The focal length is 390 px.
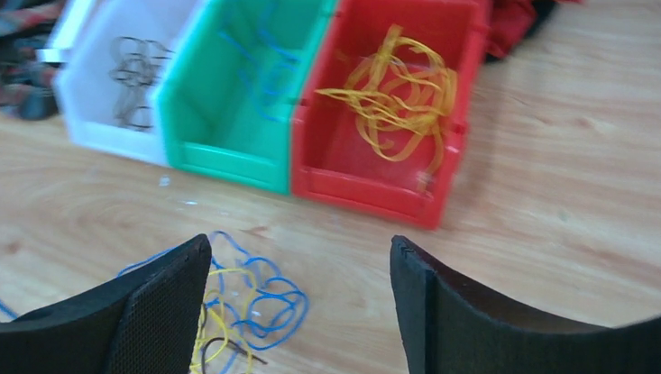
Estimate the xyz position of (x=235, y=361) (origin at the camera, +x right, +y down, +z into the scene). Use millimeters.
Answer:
(-75, 139, 301)

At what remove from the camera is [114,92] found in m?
0.403

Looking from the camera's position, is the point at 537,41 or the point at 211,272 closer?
the point at 211,272

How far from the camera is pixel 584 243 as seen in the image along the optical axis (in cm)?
29.4

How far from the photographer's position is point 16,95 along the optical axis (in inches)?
17.39

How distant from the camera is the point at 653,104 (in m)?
0.329

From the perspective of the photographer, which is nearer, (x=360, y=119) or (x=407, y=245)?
(x=407, y=245)

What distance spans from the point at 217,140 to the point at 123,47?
0.146 metres

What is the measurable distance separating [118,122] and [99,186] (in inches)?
2.84

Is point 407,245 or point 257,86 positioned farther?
point 257,86

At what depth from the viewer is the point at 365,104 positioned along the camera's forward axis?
36.3 cm

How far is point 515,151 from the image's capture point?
33.3 cm

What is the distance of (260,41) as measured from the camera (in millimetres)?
416

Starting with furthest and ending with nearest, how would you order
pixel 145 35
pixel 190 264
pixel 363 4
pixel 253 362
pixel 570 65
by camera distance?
pixel 145 35 → pixel 570 65 → pixel 363 4 → pixel 253 362 → pixel 190 264

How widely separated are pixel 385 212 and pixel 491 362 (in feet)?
0.759

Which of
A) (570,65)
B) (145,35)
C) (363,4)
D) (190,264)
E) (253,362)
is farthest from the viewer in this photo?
(145,35)

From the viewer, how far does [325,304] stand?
0.308 metres

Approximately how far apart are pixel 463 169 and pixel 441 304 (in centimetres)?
26.2

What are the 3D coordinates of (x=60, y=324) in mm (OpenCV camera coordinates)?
(-44, 23, 61)

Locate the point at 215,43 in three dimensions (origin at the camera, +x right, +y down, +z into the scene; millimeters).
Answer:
(-108, -134, 359)

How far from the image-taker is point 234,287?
0.326 metres

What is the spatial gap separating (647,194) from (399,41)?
0.765 ft

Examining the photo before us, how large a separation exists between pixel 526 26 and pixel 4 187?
1.845ft
